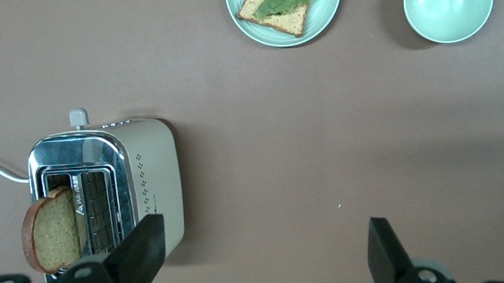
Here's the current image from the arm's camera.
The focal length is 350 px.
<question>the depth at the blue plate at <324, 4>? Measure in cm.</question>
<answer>60 centimetres</answer>
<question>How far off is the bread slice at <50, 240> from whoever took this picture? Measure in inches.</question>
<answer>18 inches</answer>
